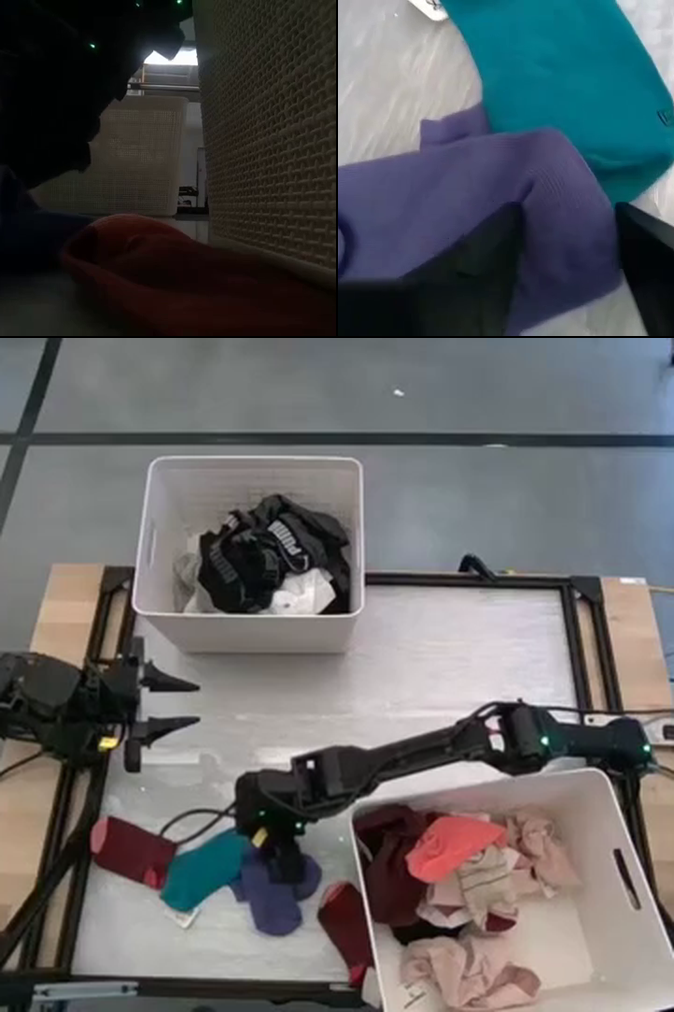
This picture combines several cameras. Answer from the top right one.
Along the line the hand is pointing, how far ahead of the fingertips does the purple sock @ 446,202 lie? Roughly 1.8 cm.
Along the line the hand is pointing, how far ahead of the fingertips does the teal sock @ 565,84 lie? Roughly 4.3 cm.
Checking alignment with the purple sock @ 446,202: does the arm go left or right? Confirmed: left.
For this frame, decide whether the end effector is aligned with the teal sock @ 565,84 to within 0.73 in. no
